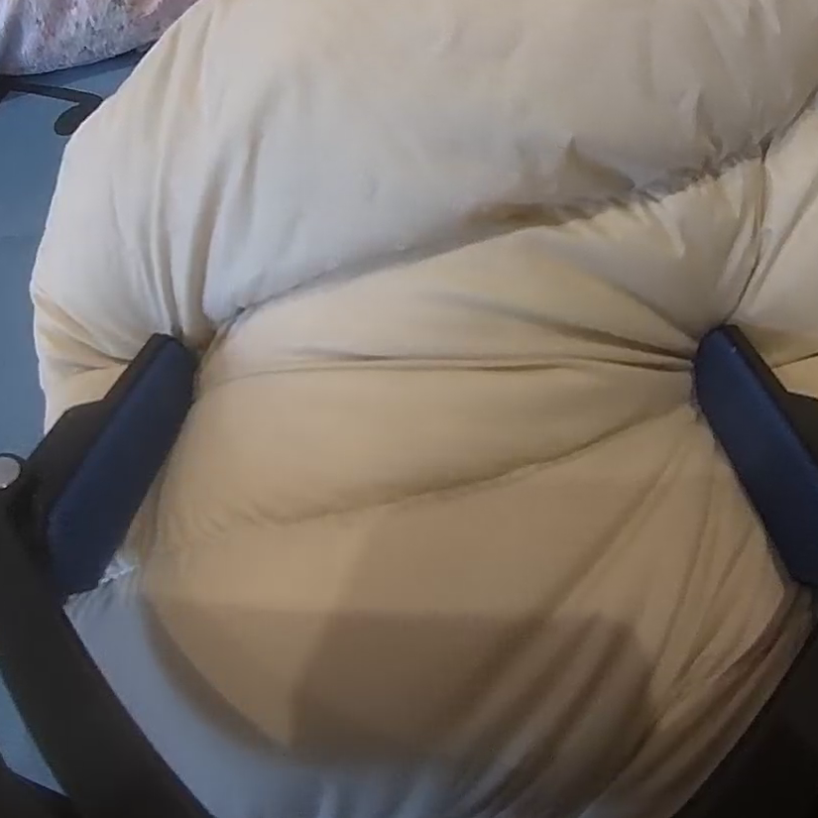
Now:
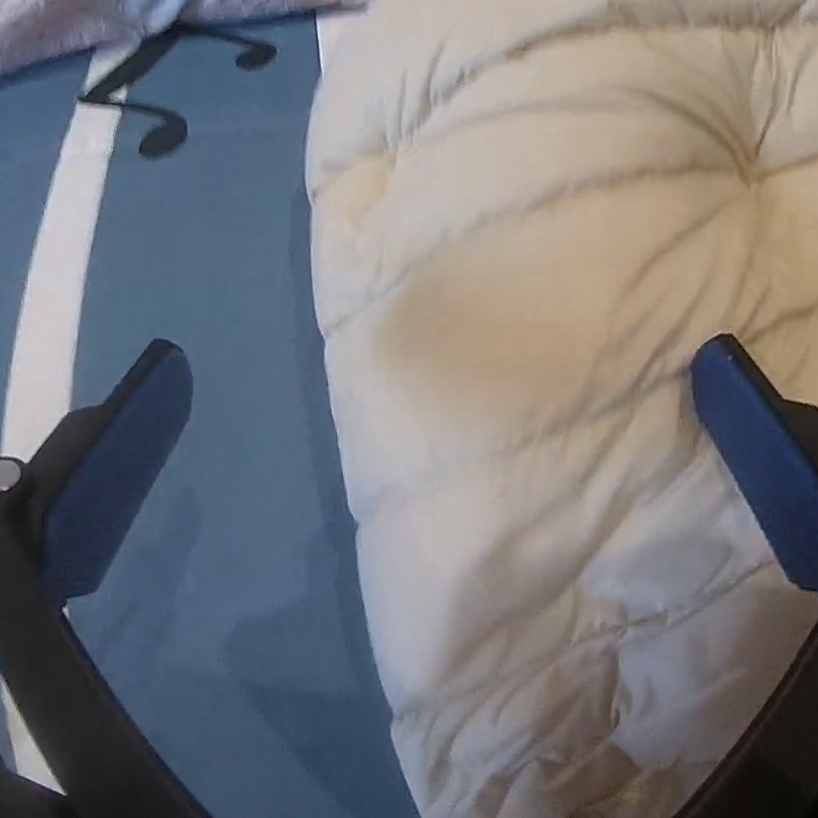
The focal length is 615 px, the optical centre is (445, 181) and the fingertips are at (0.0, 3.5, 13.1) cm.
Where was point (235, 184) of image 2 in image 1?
[15, 306]
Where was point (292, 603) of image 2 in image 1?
out of view
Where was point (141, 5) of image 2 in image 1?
out of view
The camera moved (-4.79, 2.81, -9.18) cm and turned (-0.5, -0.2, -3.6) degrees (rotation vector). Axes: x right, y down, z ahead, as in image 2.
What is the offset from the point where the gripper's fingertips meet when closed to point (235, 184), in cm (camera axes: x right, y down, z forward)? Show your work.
Same point in image 1: (15, 306)
Lens distortion: too large to triangulate
Depth: about 24.8 cm
Right of the camera: about -8.8 cm
Down from the camera: about 0.2 cm
From the fingertips = (right, down, depth) - fingertips = (-8.8, 0.2, 24.8) - (0.0, 3.5, 13.1) = (-8.8, -3.3, 11.7) cm
Between the fingers? no
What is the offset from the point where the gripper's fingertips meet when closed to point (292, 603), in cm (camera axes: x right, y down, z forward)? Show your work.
Same point in image 1: out of view, so can't triangulate
Depth: about 14.1 cm
Right of the camera: about -4.4 cm
Down from the camera: about 12.0 cm
From the fingertips = (right, down, depth) - fingertips = (-4.4, 12.0, 14.1) - (0.0, 3.5, 13.1) = (-4.4, 8.5, 1.0) cm
Between the fingers? no
